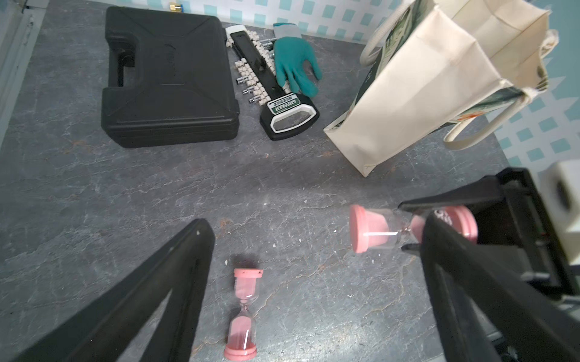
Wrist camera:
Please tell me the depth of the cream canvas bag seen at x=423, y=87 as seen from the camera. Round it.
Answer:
About 26 cm.
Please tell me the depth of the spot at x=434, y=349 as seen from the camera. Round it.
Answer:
About 36 cm.
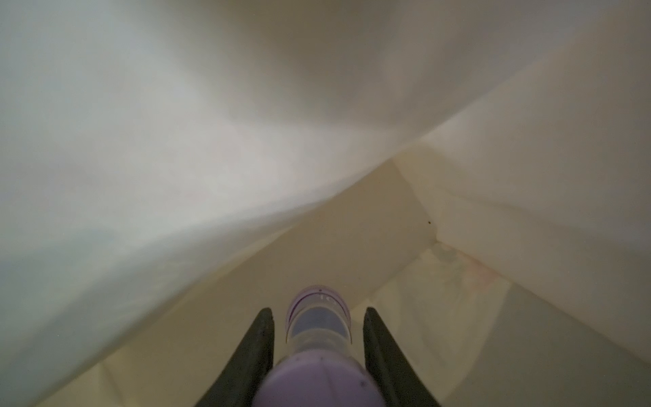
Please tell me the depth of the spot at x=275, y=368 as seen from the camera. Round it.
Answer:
About 6 cm.
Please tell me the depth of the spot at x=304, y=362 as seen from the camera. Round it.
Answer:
About 6 cm.
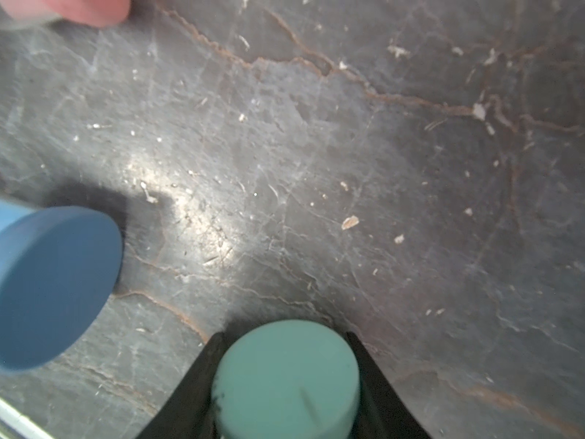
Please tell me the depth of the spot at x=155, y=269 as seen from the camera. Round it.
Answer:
About 10 cm.
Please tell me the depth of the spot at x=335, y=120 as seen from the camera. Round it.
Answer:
About 8 cm.
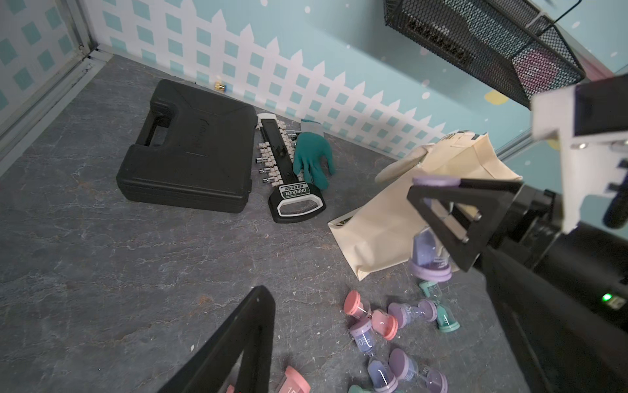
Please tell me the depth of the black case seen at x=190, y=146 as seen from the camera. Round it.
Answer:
About 38 cm.
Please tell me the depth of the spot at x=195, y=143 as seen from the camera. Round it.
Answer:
About 39 cm.
